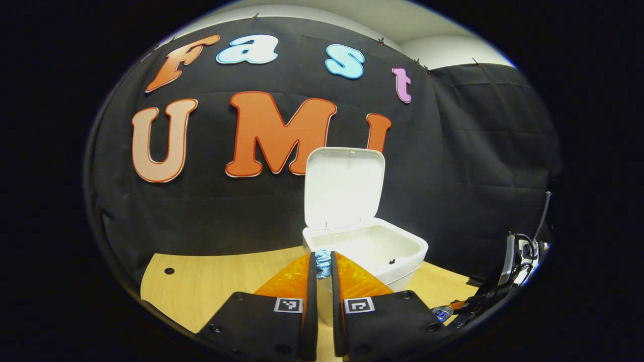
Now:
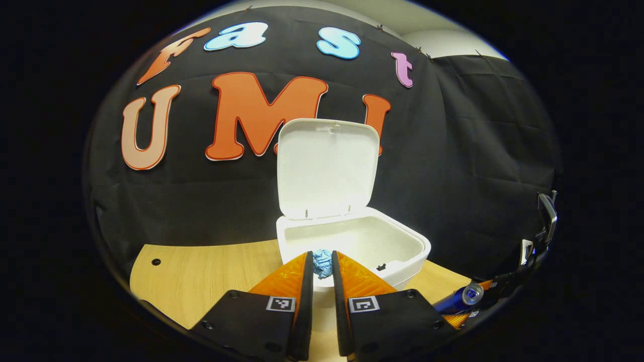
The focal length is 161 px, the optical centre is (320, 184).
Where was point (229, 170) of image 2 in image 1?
[248, 185]
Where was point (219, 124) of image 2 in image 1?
[238, 143]
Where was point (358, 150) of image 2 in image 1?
[369, 172]
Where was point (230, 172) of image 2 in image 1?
[248, 187]
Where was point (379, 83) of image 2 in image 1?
[381, 101]
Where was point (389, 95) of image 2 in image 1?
[390, 113]
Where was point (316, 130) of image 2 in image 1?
[336, 156]
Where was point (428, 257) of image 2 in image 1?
[426, 258]
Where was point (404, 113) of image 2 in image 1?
[403, 128]
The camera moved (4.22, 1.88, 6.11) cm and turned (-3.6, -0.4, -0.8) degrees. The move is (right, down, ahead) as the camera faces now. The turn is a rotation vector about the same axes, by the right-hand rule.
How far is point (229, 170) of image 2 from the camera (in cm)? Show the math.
In image 1: (248, 185)
Lens distortion: too large to triangulate
Estimated depth ≈ 43.3 cm
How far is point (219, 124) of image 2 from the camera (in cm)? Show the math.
In image 1: (238, 143)
Lens distortion: too large to triangulate
Estimated depth ≈ 36.5 cm
